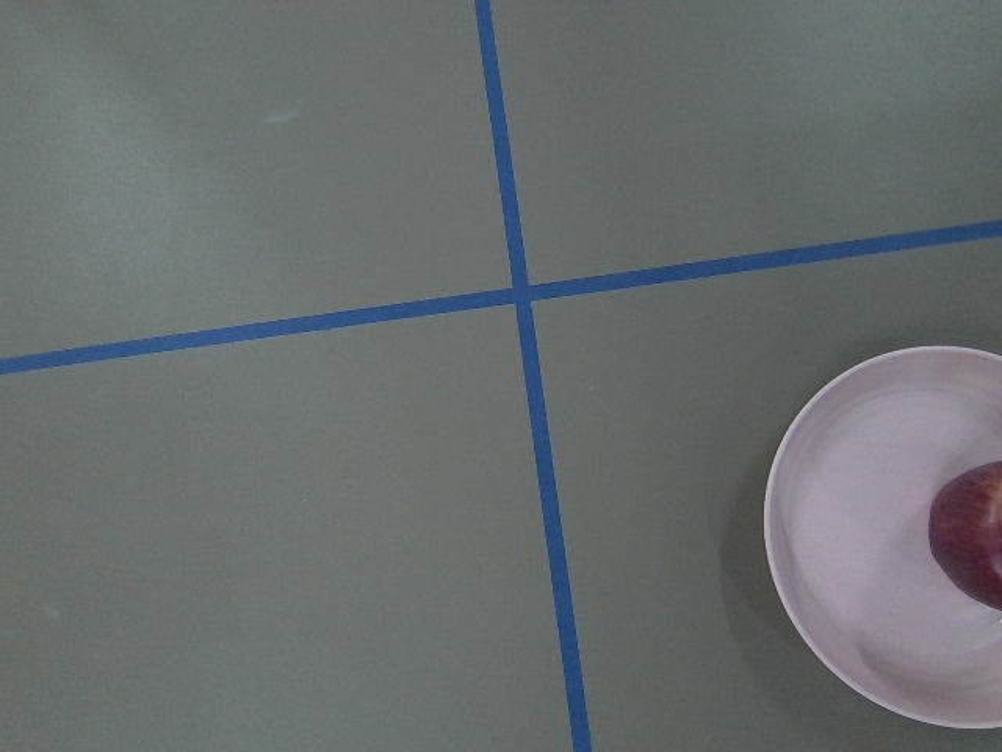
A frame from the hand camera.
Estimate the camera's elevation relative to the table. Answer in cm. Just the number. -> 43.9
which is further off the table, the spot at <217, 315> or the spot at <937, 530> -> spot at <937, 530>
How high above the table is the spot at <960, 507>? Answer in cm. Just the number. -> 4.9
